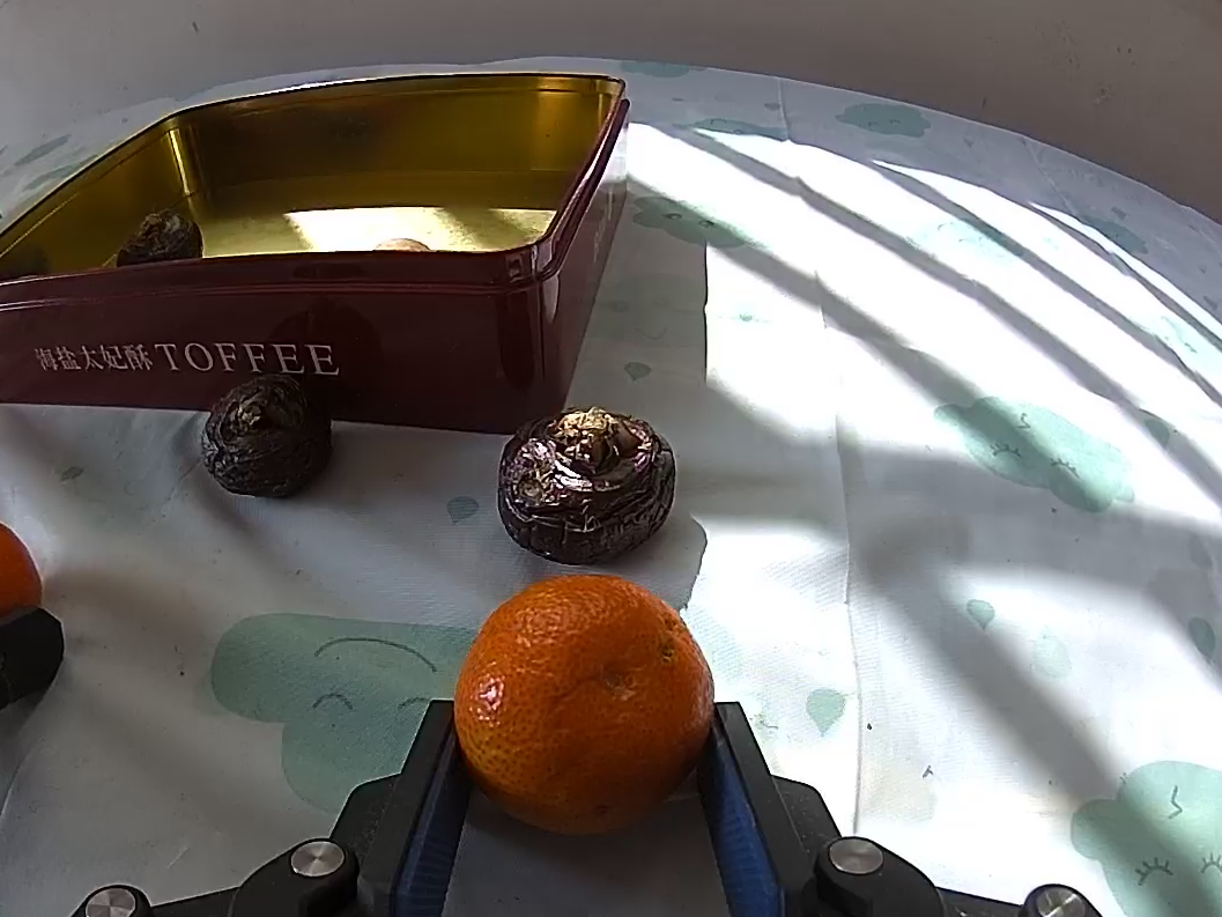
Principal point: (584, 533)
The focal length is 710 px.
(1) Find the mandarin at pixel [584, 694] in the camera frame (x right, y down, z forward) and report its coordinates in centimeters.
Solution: [0.0, 2.1, 9.8]
